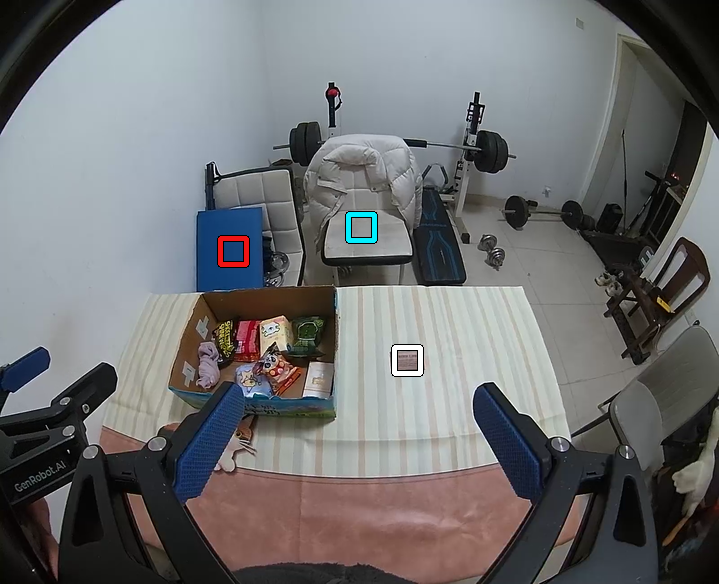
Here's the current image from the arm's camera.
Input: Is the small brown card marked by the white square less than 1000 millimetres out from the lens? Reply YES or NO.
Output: YES
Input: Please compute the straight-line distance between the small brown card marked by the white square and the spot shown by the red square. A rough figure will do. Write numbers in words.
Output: Eight hundred thirty-one millimetres
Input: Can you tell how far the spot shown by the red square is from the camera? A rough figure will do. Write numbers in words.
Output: One thousand thirty-two millimetres
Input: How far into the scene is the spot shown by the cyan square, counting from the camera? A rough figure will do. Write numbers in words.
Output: One thousand three hundred sixty-three millimetres
